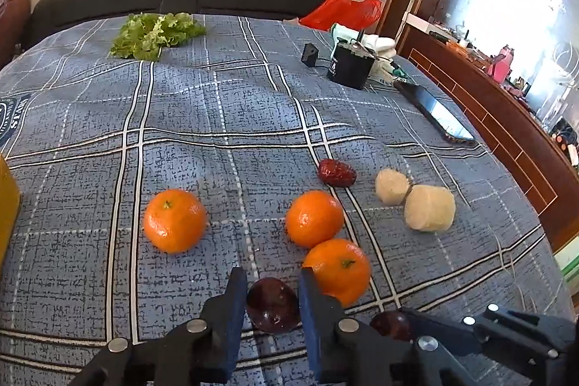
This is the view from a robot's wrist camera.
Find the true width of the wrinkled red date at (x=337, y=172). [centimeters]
about 2 centimeters
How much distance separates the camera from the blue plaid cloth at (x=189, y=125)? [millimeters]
about 206 millimeters
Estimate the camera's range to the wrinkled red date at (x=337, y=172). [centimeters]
about 19 centimeters
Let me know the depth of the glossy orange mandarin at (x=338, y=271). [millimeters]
about 122 millimeters
